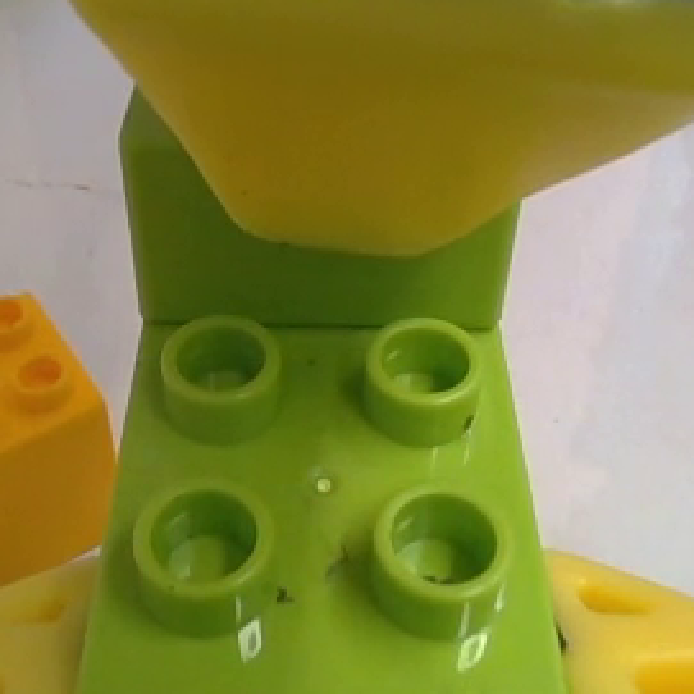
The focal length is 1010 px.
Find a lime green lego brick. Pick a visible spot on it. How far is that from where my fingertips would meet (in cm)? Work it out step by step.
Where the fingertips would meet: pixel (325, 611), depth ≈ 9.4 cm
Lime green lego brick: pixel (321, 667), depth ≈ 6.4 cm
Forward = object depth - fingertip depth = 6.4 - 9.4 = -3.0 cm
Right of the fingertips ≈ -0.1 cm
Down from the fingertips ≈ -0.8 cm
Distance = √(forward² + right² + down²) = √((-3.0)² + (-0.1)² + (-0.8)²) = 3.1 cm
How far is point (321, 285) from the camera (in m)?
0.085
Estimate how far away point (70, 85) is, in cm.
30.3
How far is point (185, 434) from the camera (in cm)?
7.9
